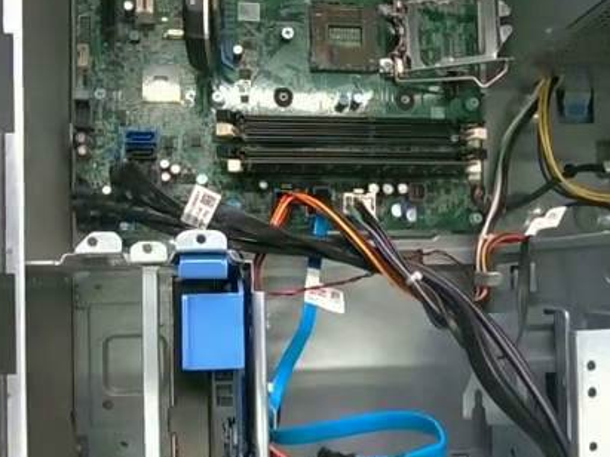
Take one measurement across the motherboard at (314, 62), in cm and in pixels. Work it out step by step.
Real size ≈ 23.9 cm
Opposite edges: (75, 60), (486, 65)
Size in pixels = √((486 - 75)² + (65 - 60)²) = 411 px
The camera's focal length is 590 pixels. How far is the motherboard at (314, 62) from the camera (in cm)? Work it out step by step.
Depth = focal length · real size / size in pixels = 590 · 23.9 / 411 = 34.3 cm
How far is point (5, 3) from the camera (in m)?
0.187
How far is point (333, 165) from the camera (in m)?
0.335
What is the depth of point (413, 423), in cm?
23.7
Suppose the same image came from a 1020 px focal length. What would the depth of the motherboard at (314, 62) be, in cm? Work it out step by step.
Depth = focal length · real size / size in pixels = 1020 · 23.9 / 411 = 59.3 cm
